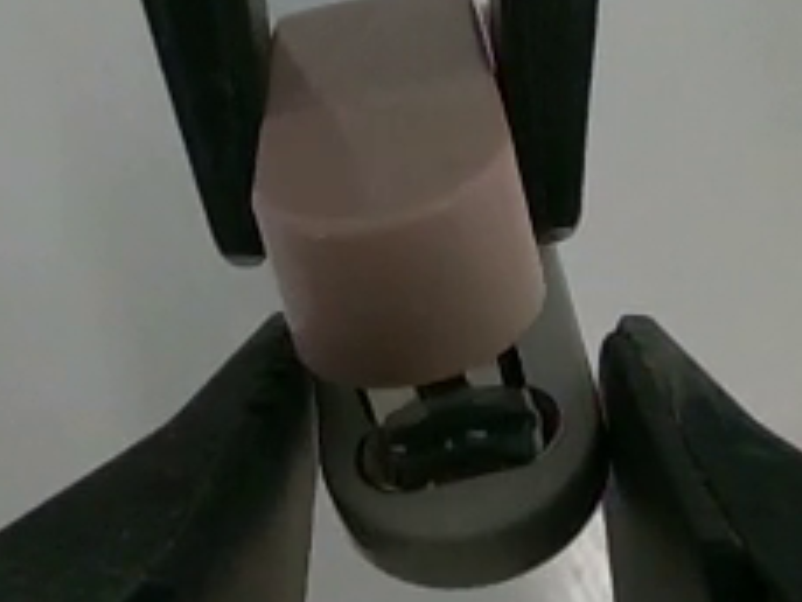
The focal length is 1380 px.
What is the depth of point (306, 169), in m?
0.115
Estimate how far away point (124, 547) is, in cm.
8.6
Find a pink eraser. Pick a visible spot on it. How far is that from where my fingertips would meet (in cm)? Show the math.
Where the fingertips would meet: pixel (457, 355), depth: about 14.9 cm
Pink eraser: pixel (393, 208), depth: about 10.7 cm
Ahead = object depth - fingertip depth = 10.7 - 14.9 = -4.2 cm
Right of the fingertips: about -0.4 cm
Down from the fingertips: about -1.8 cm
Straight-line distance = sqrt(ahead^2 + right^2 + down^2) = sqrt((-4.2)^2 + (-0.4)^2 + (-1.8)^2) = 4.6 cm
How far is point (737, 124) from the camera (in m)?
0.439
